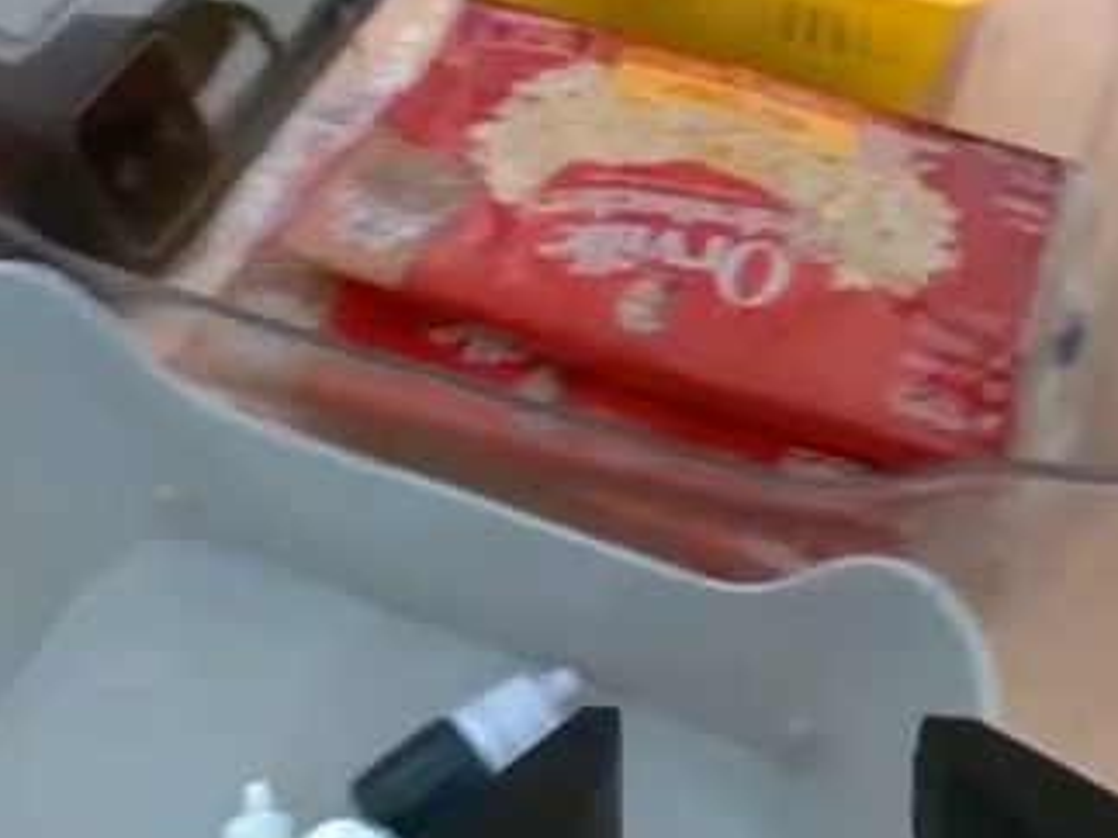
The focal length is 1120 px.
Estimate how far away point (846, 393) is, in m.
0.23
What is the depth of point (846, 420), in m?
0.23
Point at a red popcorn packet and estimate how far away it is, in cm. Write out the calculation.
Pixel: (763, 247)
Endpoints: (354, 142), (1034, 333)
Apparent size = sqrt((1034 - 354)^2 + (333 - 142)^2) = 706 px
Actual size ≈ 15.9 cm
Depth = focal length * actual size / apparent size = 1120 * 15.9 / 706 = 25.2 cm
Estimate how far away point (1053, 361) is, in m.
0.24
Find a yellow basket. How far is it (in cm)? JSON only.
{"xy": [846, 32], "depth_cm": 28.8}
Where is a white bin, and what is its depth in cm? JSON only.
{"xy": [160, 607], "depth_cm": 24.6}
